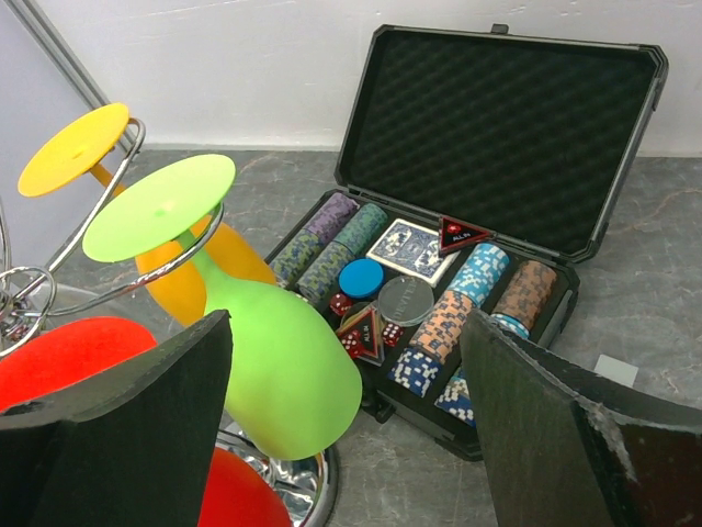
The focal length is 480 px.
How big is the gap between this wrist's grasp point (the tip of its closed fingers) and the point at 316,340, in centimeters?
12.4

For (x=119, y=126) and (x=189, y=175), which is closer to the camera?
(x=189, y=175)

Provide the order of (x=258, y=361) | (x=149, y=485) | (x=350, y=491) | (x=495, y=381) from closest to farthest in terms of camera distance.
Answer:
(x=149, y=485) < (x=495, y=381) < (x=258, y=361) < (x=350, y=491)

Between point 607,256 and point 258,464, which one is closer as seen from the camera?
point 258,464

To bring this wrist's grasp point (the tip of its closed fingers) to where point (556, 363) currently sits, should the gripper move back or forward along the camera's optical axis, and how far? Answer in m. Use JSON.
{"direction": "back", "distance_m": 0.052}

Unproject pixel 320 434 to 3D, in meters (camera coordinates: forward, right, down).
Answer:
(0.276, -0.017, 0.099)

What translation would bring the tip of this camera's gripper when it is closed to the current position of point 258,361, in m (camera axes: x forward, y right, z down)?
(0.101, -0.047, 0.035)

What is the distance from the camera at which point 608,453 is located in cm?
6.5

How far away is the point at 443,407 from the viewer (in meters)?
0.404

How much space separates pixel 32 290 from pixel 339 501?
0.326 metres

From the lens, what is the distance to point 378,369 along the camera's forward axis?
45.4 cm

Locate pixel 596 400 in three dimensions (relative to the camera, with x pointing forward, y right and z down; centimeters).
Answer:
(7.9, 4.1, 2.3)

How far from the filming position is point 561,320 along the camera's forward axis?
0.460 m

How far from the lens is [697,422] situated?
6.5 cm

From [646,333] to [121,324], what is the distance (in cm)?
47.0

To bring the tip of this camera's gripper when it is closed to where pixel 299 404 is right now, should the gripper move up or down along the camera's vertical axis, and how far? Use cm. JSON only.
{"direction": "down", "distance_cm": 6.1}

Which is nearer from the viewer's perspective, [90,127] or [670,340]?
[90,127]

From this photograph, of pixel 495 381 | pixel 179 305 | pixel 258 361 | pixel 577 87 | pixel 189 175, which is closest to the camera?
pixel 495 381

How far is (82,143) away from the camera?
0.894 feet

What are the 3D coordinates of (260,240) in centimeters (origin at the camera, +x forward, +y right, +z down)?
(69.0, -13.1, -3.3)

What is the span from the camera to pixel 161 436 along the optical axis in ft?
0.304

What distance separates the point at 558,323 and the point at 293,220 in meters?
0.393

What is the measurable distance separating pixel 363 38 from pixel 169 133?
48.4 cm

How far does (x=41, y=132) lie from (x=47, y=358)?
0.849 meters

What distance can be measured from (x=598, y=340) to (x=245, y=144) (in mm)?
659

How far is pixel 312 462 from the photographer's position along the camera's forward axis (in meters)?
0.454

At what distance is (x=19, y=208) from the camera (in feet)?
2.712
